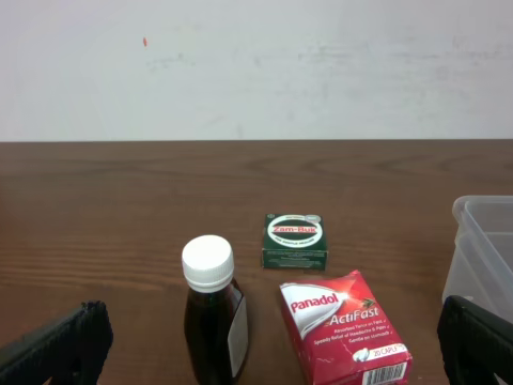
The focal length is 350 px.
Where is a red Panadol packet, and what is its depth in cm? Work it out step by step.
Pixel: (353, 353)
Opposite edges: (293, 342), (391, 325)
Apparent size = sqrt((391 - 293)^2 + (342 - 325)^2) = 99 px
Physical size ≈ 7.0 cm
Depth = focal length * physical size / apparent size = 350 * 7.0 / 99 = 24.7 cm
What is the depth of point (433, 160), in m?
0.539
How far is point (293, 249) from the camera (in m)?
0.336
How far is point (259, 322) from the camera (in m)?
0.292
